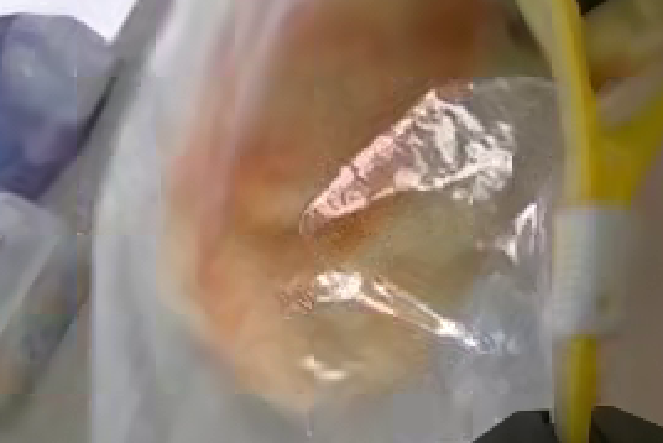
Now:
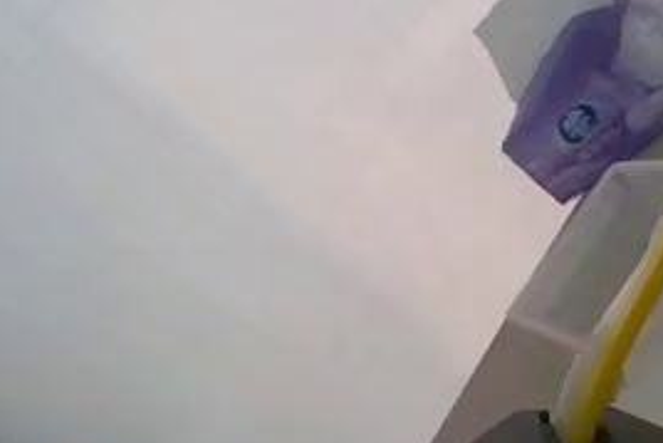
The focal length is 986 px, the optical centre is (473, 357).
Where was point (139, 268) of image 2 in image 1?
out of view
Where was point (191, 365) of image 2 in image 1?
out of view
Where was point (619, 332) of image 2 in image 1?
moved
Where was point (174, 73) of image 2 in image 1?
out of view
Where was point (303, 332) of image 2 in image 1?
out of view
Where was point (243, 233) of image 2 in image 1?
out of view
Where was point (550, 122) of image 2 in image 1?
out of view
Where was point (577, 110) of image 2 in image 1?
out of view
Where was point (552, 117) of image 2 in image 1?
out of view
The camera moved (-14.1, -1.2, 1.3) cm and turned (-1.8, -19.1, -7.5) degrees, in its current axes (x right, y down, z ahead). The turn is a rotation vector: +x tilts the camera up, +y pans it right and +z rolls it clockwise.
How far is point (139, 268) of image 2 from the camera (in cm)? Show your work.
Match in image 1: out of view, so can't triangulate
Estimated depth ~ 79.3 cm
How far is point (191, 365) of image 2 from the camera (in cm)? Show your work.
Match in image 1: out of view, so can't triangulate
Estimated depth ~ 81.8 cm
